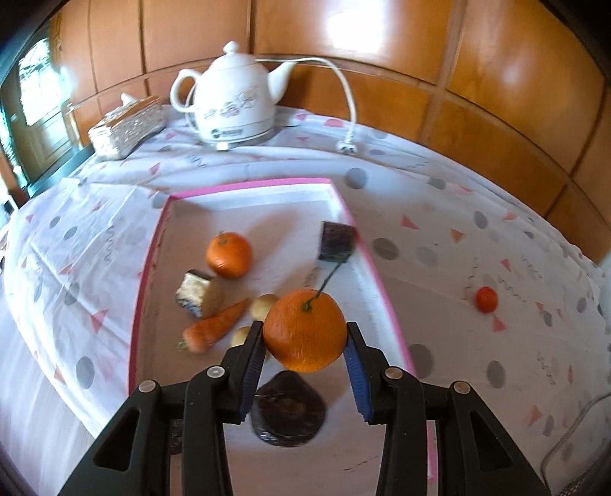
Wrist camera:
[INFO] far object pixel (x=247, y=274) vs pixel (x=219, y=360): Pixel (x=247, y=274).
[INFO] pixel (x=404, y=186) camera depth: 0.299 metres.
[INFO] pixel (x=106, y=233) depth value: 0.229 metres.
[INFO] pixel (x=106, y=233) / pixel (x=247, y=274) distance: 0.220 metres.
